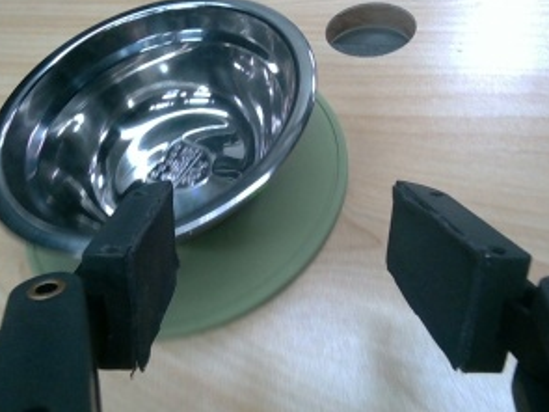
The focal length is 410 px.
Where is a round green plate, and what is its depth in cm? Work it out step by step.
Pixel: (248, 256)
Opposite edges: (163, 336), (345, 147)
Size in pixels = √((345 - 163)² + (336 - 147)²) = 262 px
Physical size ≈ 11.0 cm
Distance = focal length × physical size / size in pixels = 410 × 11.0 / 262 = 17.2 cm
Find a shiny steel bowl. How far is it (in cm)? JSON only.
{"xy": [170, 99], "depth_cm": 20.7}
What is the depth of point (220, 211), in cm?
12.6
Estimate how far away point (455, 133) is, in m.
0.179
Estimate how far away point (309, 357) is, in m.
0.140
